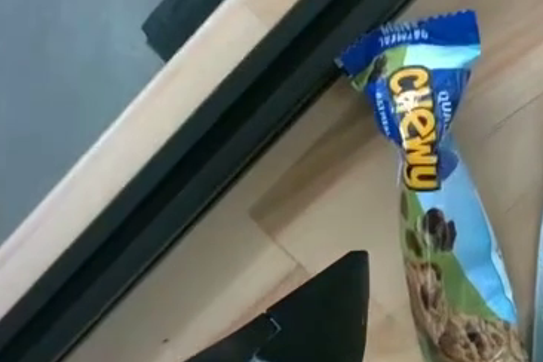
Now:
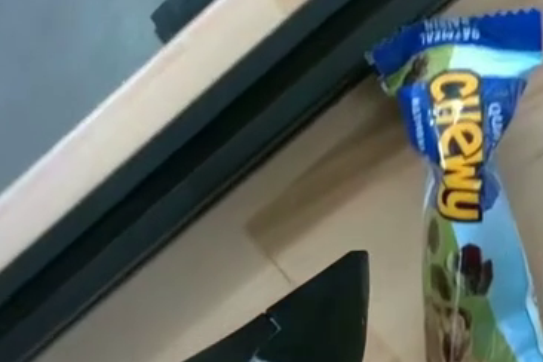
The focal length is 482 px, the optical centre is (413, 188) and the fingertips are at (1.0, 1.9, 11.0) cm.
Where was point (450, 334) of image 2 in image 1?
[425, 285]
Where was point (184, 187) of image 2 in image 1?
[193, 186]
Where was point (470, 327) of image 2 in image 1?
[441, 278]
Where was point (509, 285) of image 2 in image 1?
[472, 241]
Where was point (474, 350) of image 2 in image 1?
[447, 297]
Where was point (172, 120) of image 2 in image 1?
[178, 130]
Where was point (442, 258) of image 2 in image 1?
[413, 223]
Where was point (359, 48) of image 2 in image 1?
[330, 54]
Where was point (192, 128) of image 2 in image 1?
[195, 134]
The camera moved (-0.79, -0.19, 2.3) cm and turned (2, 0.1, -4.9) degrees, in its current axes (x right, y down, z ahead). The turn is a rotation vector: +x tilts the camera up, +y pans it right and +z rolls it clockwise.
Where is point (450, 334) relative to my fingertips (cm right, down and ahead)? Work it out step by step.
In image 1: (425, 285)
Lens distortion: small
Corrected for the turn = (425, 285) rotated by (-2, -0.1, 4.9) degrees = (415, 303)
Parallax in x = 415 - 450 = -35 px
Pixels from centre = 415 - 413 = 2 px
Depth = (focal length * move right - pixels from centre * move ahead) / parallax = (482 * (-0.79) - 2 * 2.3) / (-35) = (-380.78 - 4.6) / (-35) = -385.38 / (-35) = 11.0 cm
Right of the camera = (x - centre x) * depth / focal length = (450 - 413) * 11.0 / 482 = 0.8 cm
Down from the camera = (y - centre y) * depth / focal length = (334 - 188) * 11.0 / 482 = 3.3 cm
From the fingertips = (right, down, depth) - fingertips = (0.8, 3.3, 11.0) - (1.0, 1.9, 11.0) = (-0.2, 1.4, 0.0) cm
Between the fingers? maybe
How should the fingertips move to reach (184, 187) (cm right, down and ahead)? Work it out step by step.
In image 1: (193, 186)
Lens distortion: small
Corrected for the turn = (193, 186) rotated by (-2, -0.1, 4.9) degrees = (192, 184)
Parallax in x = 192 - 184 = 8 px, too small to triangulate
Depth by eye ≈ 12.2 cm
Right of the camera = (x - centre x) * depth / focal length = (184 - 413) * 12.2 / 482 = -5.8 cm
Down from the camera = (y - centre y) * depth / focal length = (187 - 188) * 12.2 / 482 = 0.0 cm
From the fingertips = (right, down, depth) - fingertips = (-5.8, 0.0, 12.2) - (1.0, 1.9, 11.0) = (-6.8, -1.9, 1.2) cm
Between the fingers? no
